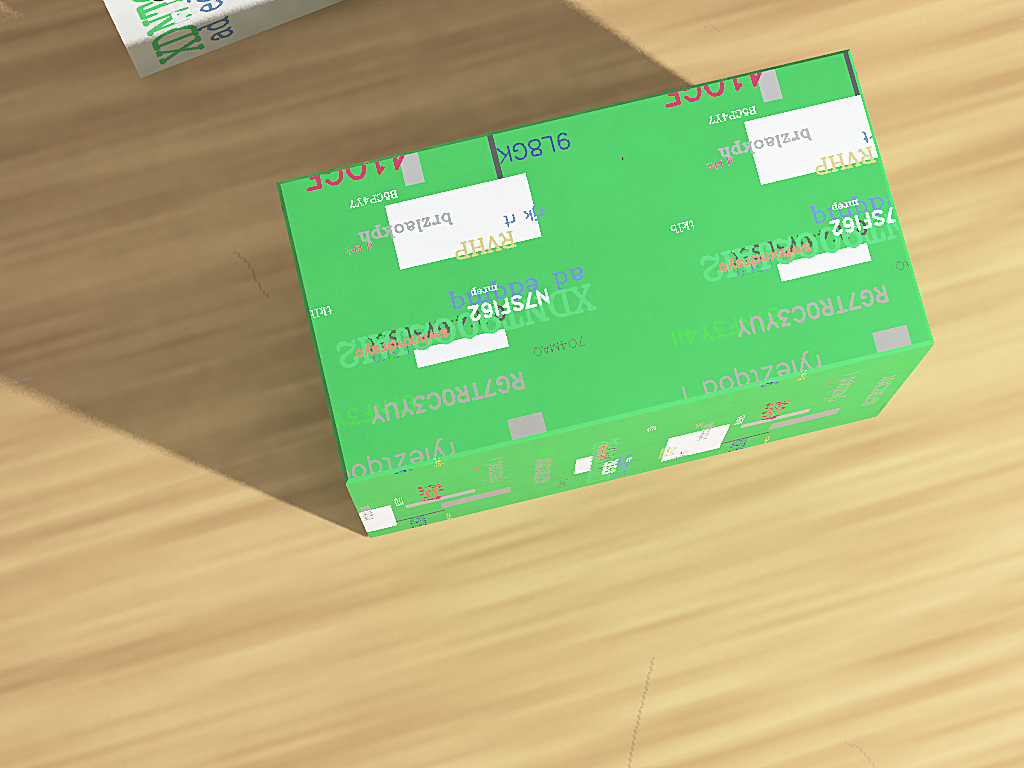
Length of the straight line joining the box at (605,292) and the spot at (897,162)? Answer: 11.7 cm.
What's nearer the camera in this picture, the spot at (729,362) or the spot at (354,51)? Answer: The spot at (729,362).
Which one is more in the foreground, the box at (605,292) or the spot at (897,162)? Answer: The box at (605,292).
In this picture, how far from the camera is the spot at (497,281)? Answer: 46.6 cm.
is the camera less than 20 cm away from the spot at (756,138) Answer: No.
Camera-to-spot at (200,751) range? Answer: 52.4 cm.
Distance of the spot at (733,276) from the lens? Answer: 46.6 cm.
